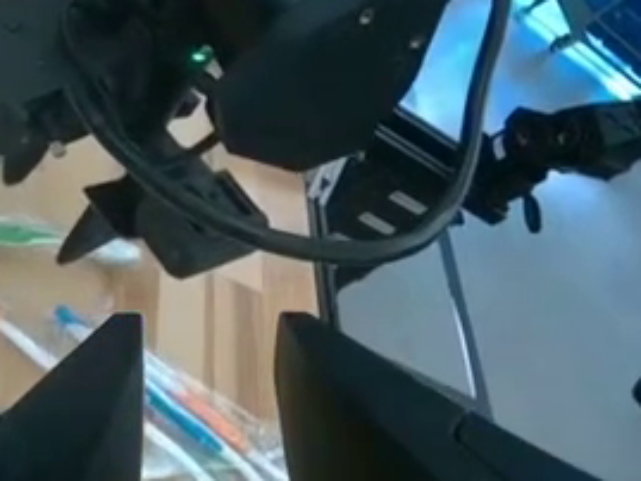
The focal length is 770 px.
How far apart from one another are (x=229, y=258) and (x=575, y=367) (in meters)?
2.704

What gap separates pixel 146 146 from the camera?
0.313 meters

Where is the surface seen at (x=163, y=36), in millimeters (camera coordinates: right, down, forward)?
(-59, -76, 282)

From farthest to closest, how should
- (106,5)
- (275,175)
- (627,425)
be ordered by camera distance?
1. (627,425)
2. (275,175)
3. (106,5)

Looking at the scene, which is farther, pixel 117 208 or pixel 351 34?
pixel 117 208

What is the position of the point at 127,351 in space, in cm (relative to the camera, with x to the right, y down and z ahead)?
(-2.2, 1.3, 8.7)

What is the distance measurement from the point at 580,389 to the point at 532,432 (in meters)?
0.430

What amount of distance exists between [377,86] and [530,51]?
13.062 feet

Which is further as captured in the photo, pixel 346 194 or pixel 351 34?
pixel 346 194

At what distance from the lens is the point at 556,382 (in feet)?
8.820

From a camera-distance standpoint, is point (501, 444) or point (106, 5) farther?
point (106, 5)

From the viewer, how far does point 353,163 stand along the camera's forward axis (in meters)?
0.787

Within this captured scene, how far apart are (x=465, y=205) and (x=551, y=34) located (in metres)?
3.716

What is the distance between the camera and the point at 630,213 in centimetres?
409.5

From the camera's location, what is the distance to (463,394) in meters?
2.274

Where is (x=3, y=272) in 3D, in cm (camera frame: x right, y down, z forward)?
(-17.0, 1.8, 39.4)

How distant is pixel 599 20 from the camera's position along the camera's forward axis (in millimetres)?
4234

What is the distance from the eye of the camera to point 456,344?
2391 millimetres

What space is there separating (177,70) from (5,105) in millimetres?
71

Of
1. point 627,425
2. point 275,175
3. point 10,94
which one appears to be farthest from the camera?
point 627,425

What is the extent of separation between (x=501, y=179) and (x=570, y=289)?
2.440 metres

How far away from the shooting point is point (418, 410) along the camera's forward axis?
0.259ft

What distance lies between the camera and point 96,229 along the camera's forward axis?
34.1 centimetres
